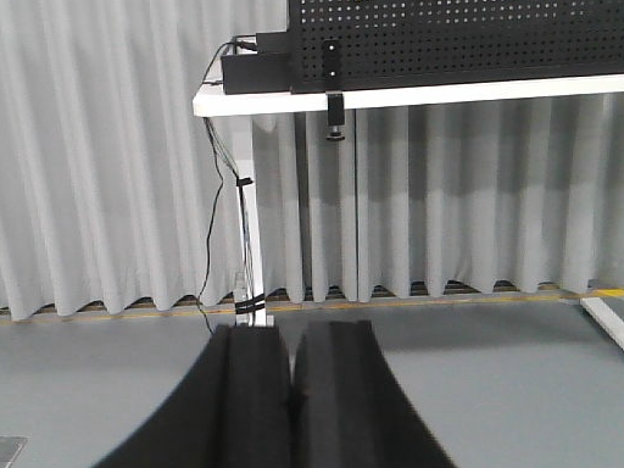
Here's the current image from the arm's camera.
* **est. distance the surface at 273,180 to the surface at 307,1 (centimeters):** 90.7
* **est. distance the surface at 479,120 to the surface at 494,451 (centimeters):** 94.4
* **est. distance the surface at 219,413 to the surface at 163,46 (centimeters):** 178.3
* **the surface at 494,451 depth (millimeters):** 1428
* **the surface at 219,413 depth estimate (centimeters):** 9.0
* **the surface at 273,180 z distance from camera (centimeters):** 189.9
